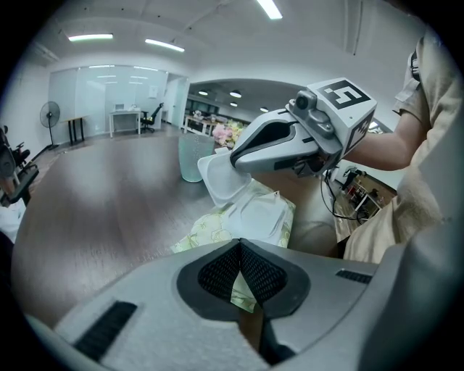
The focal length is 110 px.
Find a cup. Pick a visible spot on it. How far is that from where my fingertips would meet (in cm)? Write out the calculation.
Where the fingertips would meet: pixel (242, 235), depth: about 11.0 cm
Cup: pixel (193, 147), depth: about 20.0 cm
Ahead = object depth - fingertip depth = 20.0 - 11.0 = 9.0 cm
Right of the fingertips: about -8.9 cm
Down from the fingertips: about -12.8 cm
Distance = sqrt(ahead^2 + right^2 + down^2) = sqrt(9.0^2 + (-8.9)^2 + (-12.8)^2) = 18.0 cm
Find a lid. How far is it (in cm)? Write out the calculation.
Position in the image: (226, 185)
Edges: (215, 155), (237, 199)
Size in pixels = sqrt((237 - 215)^2 + (199 - 155)^2) = 49 px
Real size: about 6.3 cm
Depth = focal length * real size / size in pixels = 110 * 6.3 / 49 = 14.1 cm
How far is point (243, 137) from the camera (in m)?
0.13
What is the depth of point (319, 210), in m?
0.31
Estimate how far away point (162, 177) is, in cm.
22.5
